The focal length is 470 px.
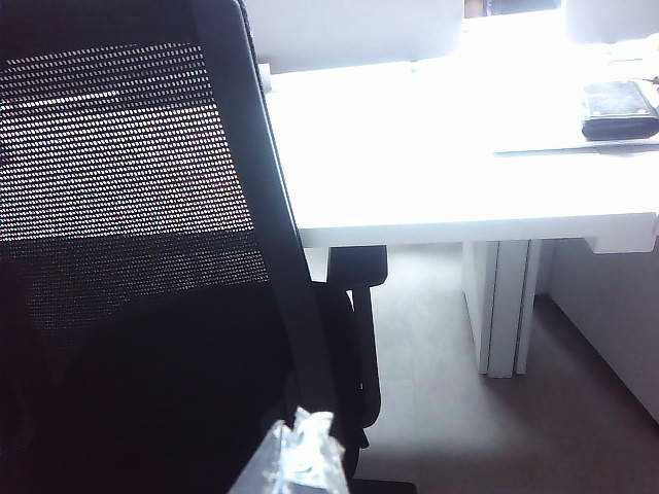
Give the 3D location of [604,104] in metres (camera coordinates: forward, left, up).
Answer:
(0.572, -0.327, 0.172)

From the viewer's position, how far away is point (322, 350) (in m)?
0.496

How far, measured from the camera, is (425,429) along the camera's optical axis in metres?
1.090

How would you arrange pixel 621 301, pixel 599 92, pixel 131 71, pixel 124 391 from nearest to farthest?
pixel 131 71
pixel 124 391
pixel 599 92
pixel 621 301

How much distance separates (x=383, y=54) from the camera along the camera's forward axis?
3.377 feet

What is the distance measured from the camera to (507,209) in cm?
46.2

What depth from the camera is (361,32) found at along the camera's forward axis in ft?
3.305

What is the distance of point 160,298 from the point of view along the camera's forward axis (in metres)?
0.465

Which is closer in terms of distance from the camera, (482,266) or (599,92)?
(599,92)

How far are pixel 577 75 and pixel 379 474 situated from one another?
0.873 metres

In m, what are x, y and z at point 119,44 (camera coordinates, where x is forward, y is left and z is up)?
(0.310, 0.142, 0.132)

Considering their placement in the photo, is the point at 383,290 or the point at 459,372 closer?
the point at 459,372

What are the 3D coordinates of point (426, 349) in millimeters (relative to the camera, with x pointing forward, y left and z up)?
(1296, -252, -287)

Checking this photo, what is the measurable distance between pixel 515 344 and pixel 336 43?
82.0cm

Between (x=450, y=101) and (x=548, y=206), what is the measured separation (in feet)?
1.313

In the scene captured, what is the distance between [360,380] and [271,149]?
43.1 centimetres

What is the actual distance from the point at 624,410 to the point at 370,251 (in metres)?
0.875

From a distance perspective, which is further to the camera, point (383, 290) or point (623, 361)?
point (383, 290)

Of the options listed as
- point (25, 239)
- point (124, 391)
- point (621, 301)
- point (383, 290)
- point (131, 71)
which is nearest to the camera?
point (131, 71)

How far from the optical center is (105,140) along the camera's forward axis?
36.4 centimetres

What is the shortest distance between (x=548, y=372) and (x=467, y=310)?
0.291 metres

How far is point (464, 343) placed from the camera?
51.31 inches

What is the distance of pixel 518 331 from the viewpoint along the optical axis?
1.129 meters
